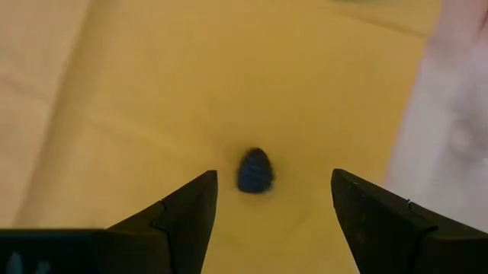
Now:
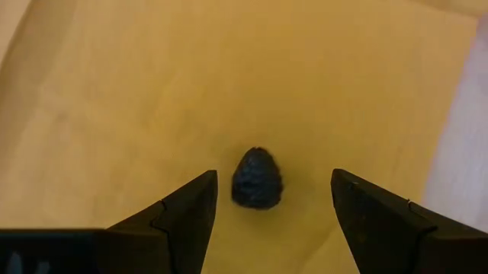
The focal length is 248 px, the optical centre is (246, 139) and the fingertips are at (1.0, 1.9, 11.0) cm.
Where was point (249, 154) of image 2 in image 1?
[248, 152]
